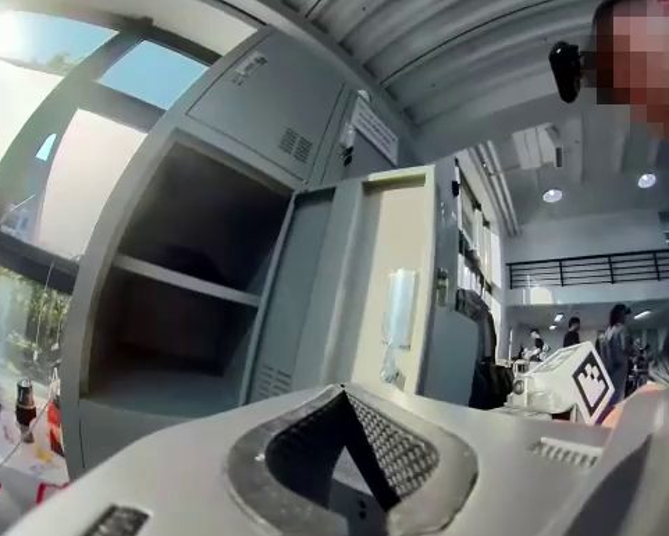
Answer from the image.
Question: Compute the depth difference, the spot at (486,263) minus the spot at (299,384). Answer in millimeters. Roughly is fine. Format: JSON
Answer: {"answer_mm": 3741}

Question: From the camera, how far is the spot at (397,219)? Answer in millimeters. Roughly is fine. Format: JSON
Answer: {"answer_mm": 254}

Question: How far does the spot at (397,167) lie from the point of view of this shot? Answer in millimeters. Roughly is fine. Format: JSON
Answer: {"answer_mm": 651}

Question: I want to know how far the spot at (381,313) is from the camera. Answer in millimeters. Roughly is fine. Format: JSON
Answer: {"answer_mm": 217}

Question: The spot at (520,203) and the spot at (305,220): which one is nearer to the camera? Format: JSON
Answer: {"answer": "spot at (305,220)"}

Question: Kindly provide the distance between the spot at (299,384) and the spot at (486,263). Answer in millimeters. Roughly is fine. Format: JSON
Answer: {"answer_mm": 5009}

